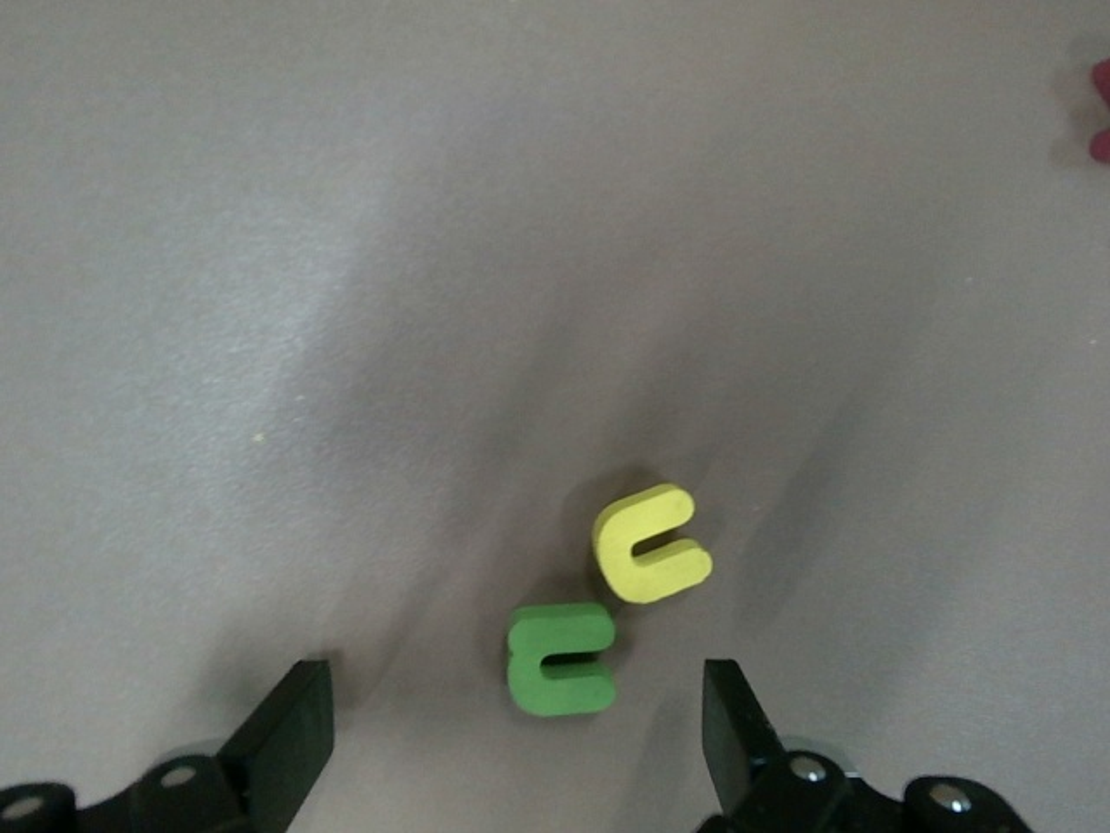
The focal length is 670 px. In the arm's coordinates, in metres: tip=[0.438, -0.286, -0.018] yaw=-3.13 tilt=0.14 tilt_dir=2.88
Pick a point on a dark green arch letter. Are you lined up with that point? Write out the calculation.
Dark green arch letter: at (528, 665)
Where the gripper would land: (518, 678)
Offset right in the picture ≈ 0.001 m
Offset up in the picture ≈ 0.011 m
Picture right, in the arm's axes = (cos(yaw), sin(yaw)) = (cos(-3.13), sin(-3.13)) = (-1.000, -0.012)
Picture up, in the arm's axes = (-sin(yaw), cos(yaw)) = (0.012, -1.000)
Move = offset right × picture right + offset up × picture up = 0.001 × (-1.000, -0.012) + 0.011 × (0.012, -1.000) = (-0.001, -0.011) m
New position = tip + move = (0.438, -0.286) + (-0.001, -0.011) = (0.437, -0.297) m
Distance to move = √((-0.001)² + (-0.011)²) = 0.011 m
Lined up (within 0.02 m)? 0.011 < 0.02, so yes
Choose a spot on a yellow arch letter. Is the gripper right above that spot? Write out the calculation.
Yellow arch letter: at (616, 545)
Where the gripper would land: (518, 678)
Offset right in the picture ≈ 0.022 m
Offset up in the picture ≈ 0.037 m
Picture right, in the arm's axes = (cos(yaw), sin(yaw)) = (cos(-3.13), sin(-3.13)) = (-1.000, -0.012)
Picture up, in the arm's axes = (-sin(yaw), cos(yaw)) = (0.012, -1.000)
Move = offset right × picture right + offset up × picture up = 0.022 × (-1.000, -0.012) + 0.037 × (0.012, -1.000) = (-0.022, -0.037) m
New position = tip + move = (0.438, -0.286) + (-0.022, -0.037) = (0.416, -0.323) m
Distance to move = √((-0.022)² + (-0.037)²) = 0.043 m
Lined up (within 0.02 m)? 0.043 ≥ 0.02, so no
